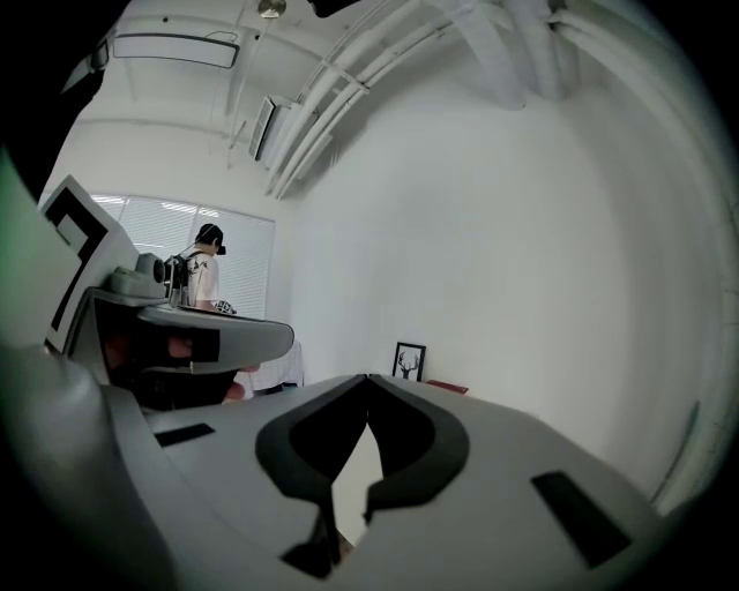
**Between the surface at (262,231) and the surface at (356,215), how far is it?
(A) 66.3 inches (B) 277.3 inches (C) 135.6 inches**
(A)

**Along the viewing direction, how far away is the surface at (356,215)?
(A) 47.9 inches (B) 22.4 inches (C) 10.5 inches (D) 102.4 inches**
(A)

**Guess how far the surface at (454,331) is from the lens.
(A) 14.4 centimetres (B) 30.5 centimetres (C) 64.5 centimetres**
(C)

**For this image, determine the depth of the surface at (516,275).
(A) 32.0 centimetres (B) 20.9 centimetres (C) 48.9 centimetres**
(C)

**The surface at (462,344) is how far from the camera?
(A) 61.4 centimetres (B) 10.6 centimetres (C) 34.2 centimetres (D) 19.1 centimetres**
(A)

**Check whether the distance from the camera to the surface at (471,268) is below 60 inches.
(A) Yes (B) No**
(A)

